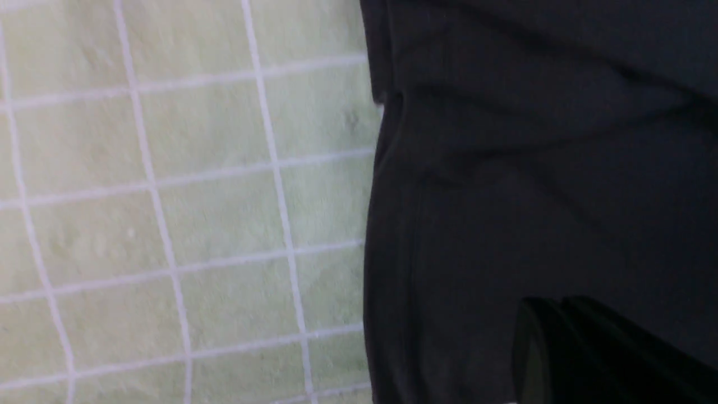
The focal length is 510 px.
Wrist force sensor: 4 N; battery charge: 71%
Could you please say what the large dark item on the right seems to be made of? Fabric
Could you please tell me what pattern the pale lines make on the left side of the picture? A grid of squares
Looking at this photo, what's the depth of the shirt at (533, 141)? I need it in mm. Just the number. 209
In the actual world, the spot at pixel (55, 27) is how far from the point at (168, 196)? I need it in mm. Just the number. 77
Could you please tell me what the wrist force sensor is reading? 4 N
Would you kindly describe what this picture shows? A dark piece of fabric lies on a pale greenish surface marked with a grid of light lines, with part of a dark gripper visible at the lower right.
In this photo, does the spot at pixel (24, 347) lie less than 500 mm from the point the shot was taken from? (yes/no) yes
